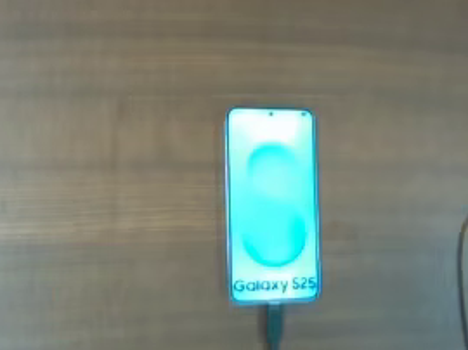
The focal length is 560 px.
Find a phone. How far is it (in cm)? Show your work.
Position in the image: (271, 205)
Edges: (269, 109), (274, 303)
Apparent size = √((274 - 269)² + (303 - 109)²) = 194 px
Real size ≈ 14.7 cm
Distance from the camera = focal length × real size / apparent size = 560 × 14.7 / 194 = 42.4 cm
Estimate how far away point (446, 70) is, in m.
0.478
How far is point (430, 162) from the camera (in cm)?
46.9
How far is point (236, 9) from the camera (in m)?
0.437
